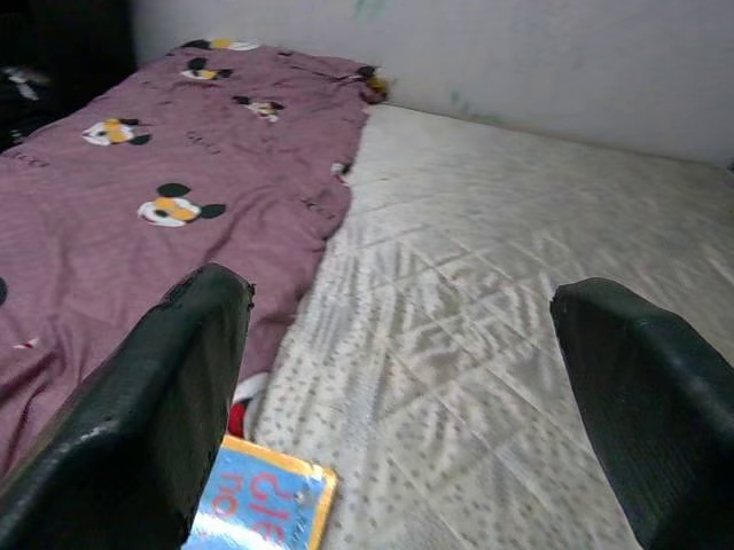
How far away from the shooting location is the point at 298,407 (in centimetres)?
51.6

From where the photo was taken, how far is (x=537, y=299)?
73.7 cm

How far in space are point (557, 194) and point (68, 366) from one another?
3.213ft

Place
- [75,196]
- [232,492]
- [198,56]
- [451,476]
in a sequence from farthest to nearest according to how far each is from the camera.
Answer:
1. [198,56]
2. [75,196]
3. [451,476]
4. [232,492]

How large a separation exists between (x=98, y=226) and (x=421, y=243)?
50.5cm

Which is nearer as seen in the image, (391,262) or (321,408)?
(321,408)

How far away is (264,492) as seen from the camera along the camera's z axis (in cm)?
41.6

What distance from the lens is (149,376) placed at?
0.197 ft

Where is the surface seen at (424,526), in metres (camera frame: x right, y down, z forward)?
(0.053, 0.236, 0.433)

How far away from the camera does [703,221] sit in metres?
1.064

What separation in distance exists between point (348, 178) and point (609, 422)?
90.8 centimetres

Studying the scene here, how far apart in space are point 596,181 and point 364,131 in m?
0.589

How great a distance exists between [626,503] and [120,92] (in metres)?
1.248

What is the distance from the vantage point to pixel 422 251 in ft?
2.602

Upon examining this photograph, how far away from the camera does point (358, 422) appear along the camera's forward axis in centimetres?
51.1

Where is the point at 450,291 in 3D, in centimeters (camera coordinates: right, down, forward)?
(12.7, 3.2, 71.9)

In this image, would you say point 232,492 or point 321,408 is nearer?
point 232,492

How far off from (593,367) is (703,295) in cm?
92.1

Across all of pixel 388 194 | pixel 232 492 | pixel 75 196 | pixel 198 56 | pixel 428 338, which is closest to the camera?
pixel 232 492

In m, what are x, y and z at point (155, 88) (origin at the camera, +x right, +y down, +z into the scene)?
(-0.498, -0.428, 1.100)

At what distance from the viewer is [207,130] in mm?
987

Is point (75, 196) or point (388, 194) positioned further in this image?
point (388, 194)

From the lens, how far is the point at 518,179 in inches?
42.93
